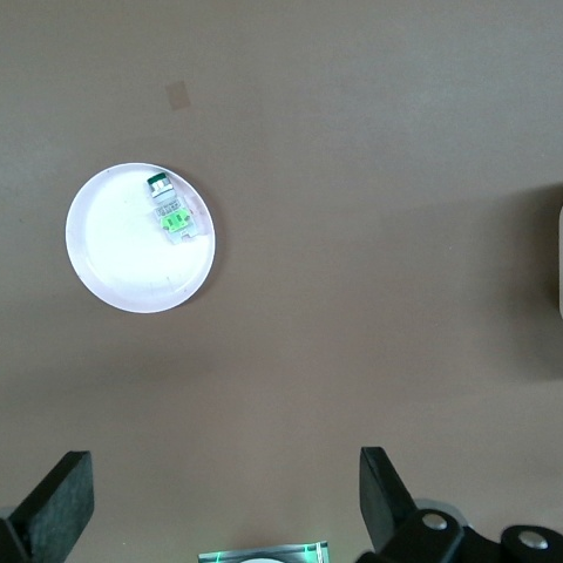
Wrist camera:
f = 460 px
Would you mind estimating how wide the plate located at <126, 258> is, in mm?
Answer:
183 mm
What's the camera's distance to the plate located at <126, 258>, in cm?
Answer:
57.8 cm
